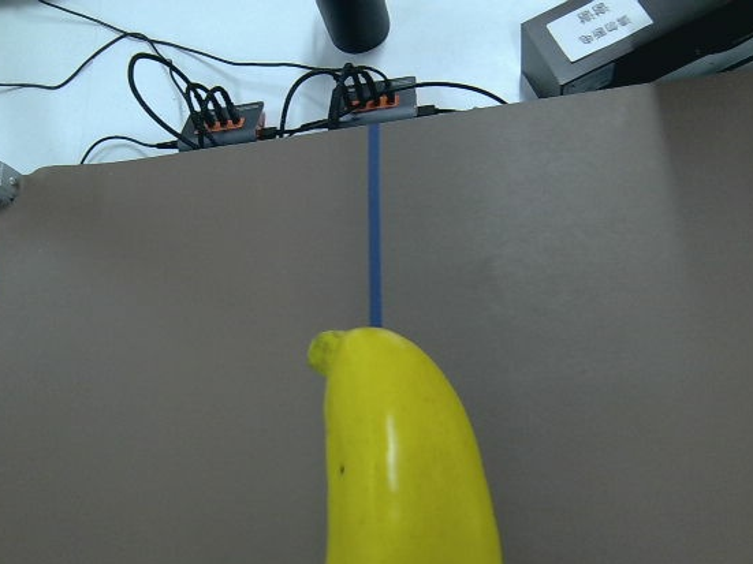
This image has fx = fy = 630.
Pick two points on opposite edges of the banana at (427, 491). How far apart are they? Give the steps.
True span ≈ 4.0 cm
Opposite edges: (329, 496), (487, 488)
Span in the image = sqrt((487 - 329)^2 + (496 - 488)^2) = 158 px
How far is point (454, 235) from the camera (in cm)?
51.6
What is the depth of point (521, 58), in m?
0.663
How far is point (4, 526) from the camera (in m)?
0.545
